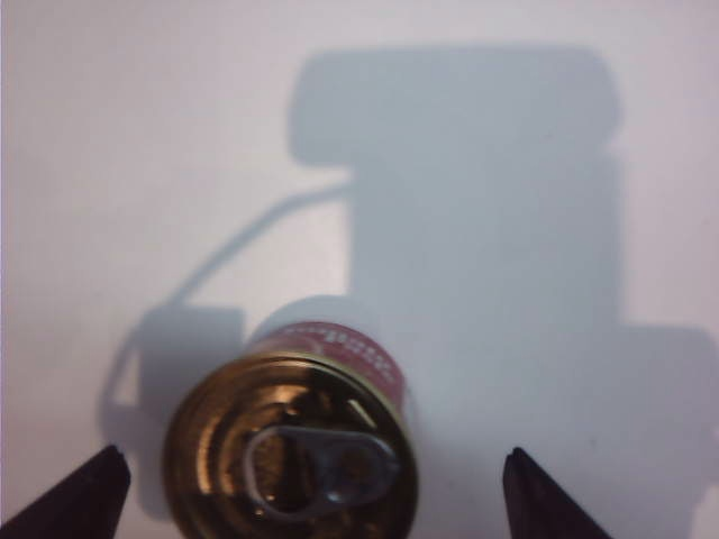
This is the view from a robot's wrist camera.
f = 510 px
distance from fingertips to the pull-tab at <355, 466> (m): 0.017
